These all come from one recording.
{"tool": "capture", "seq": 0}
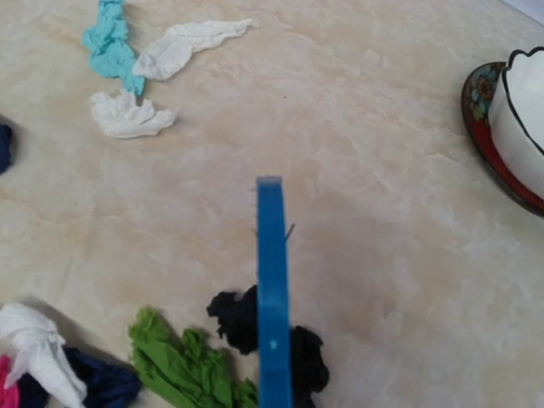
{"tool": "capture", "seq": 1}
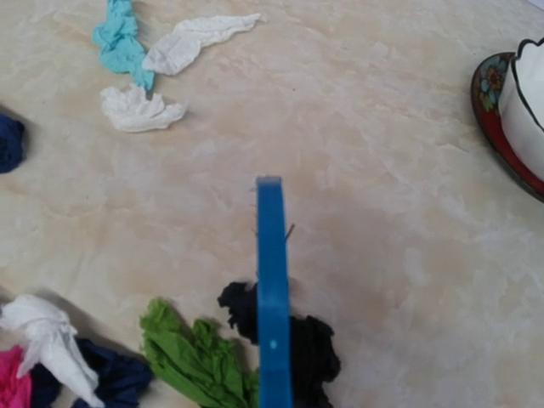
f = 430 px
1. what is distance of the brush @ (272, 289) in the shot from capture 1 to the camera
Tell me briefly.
It's 11 centimetres away.
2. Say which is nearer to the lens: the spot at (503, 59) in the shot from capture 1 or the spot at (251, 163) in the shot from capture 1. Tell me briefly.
The nearer one is the spot at (251, 163) in the shot from capture 1.
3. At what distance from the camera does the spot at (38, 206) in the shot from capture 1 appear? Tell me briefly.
24 centimetres.
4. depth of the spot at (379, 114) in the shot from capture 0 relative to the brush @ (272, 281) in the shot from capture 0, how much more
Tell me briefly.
Something like 21 centimetres.
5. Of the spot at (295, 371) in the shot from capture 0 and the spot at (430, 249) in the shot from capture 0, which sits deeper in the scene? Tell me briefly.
That's the spot at (430, 249) in the shot from capture 0.
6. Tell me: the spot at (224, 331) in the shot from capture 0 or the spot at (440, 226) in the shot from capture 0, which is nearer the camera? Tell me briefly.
That would be the spot at (224, 331) in the shot from capture 0.
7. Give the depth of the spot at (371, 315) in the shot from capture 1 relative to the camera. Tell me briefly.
The spot at (371, 315) in the shot from capture 1 sits about 24 centimetres away.
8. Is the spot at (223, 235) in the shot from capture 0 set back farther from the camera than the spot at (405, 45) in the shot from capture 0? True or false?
False.
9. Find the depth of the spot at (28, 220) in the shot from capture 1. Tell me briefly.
24 centimetres from the camera.
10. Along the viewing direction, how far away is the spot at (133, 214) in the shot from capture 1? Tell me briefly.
25 centimetres or so.
